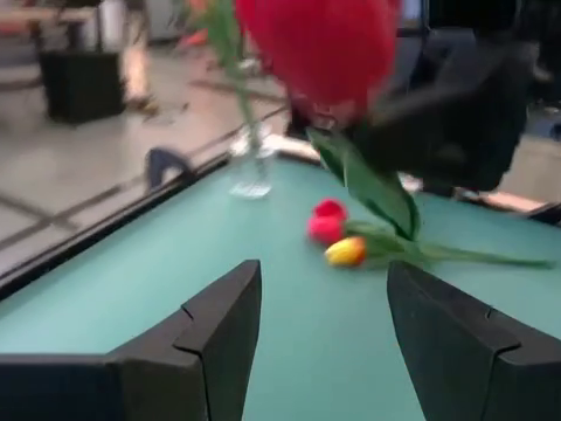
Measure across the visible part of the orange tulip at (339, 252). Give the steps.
Physical size ≈ 4.8 cm
Endpoints: (325, 252), (365, 252)
Size in the image = 365 - 325 = 40 px
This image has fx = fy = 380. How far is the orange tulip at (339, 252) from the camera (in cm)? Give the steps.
Distance = focal length · physical size / size in the image = 380 · 4.8 / 40 = 45.6 cm
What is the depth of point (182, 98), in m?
4.329
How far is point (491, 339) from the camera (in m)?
0.062
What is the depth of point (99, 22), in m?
3.759
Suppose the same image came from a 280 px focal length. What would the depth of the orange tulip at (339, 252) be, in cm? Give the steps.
Distance = focal length · physical size / size in the image = 280 · 4.8 / 40 = 33.6 cm
